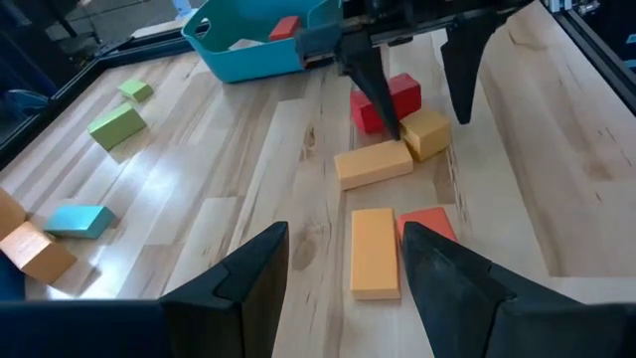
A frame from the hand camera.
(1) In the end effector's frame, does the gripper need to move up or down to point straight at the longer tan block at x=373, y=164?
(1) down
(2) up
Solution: 1
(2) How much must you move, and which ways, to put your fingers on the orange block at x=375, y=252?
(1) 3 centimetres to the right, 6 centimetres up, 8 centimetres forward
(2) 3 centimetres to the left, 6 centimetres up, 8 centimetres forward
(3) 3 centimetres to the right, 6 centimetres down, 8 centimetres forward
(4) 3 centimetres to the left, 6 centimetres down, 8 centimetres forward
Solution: 3
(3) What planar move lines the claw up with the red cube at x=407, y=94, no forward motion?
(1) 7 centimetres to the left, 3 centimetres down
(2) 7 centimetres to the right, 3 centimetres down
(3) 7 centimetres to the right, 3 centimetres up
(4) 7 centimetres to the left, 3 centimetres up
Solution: 3
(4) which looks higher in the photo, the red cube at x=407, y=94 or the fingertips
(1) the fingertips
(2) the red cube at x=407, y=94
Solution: 2
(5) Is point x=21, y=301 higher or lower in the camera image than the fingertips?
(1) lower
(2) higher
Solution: 1
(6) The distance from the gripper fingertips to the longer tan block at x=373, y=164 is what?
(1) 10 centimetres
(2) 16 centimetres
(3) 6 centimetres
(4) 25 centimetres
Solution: 2
